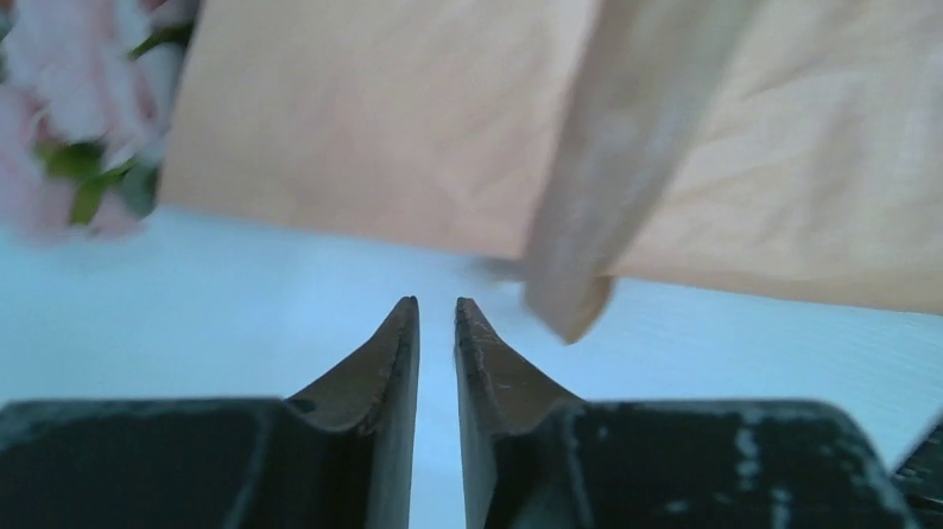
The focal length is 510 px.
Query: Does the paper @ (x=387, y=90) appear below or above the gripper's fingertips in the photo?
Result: Above.
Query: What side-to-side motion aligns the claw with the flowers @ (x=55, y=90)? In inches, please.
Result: 4.6 in left.
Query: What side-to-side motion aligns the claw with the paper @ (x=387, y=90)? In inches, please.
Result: 0.6 in left.
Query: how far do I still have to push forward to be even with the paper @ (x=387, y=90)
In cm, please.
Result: 6.4 cm.
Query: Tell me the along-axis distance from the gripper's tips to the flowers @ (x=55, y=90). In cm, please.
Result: 5.3 cm.
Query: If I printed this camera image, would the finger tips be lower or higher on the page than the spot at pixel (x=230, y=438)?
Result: Higher.
